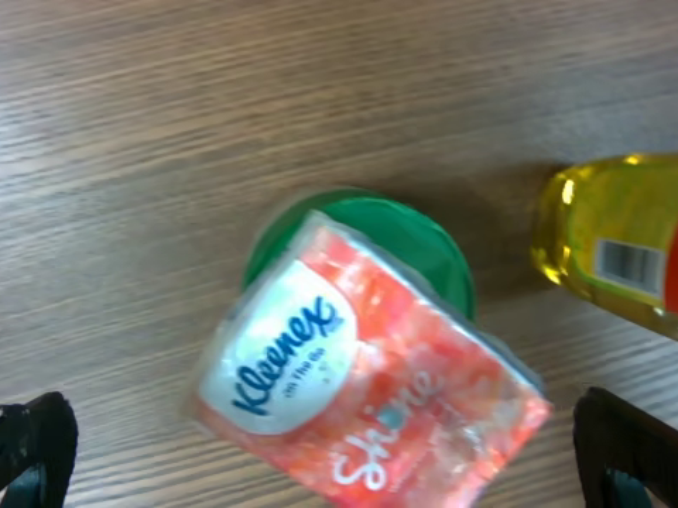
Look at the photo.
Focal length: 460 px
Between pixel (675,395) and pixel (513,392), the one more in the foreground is pixel (513,392).
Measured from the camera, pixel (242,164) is 0.20 metres away.
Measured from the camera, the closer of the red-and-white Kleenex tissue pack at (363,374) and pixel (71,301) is the red-and-white Kleenex tissue pack at (363,374).
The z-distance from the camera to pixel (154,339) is 0.21 metres.
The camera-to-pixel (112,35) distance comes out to 0.18 metres.
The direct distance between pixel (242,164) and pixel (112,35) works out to 0.07 metres.
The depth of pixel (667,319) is 0.15 metres.
